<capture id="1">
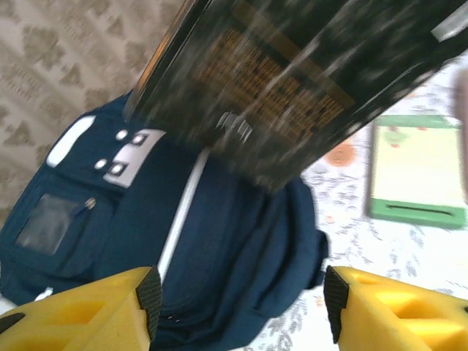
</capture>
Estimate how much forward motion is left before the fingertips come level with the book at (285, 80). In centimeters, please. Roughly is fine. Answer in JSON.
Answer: {"result_cm": 13}
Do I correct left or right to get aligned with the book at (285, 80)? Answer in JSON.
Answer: {"result": "right"}
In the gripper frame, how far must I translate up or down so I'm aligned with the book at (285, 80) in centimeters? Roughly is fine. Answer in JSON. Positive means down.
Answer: {"down_cm": -5}
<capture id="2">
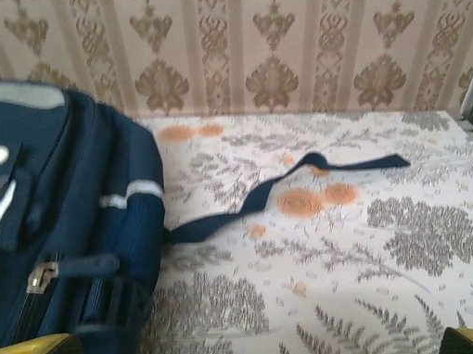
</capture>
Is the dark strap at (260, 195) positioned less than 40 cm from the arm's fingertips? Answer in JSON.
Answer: {"result": true}
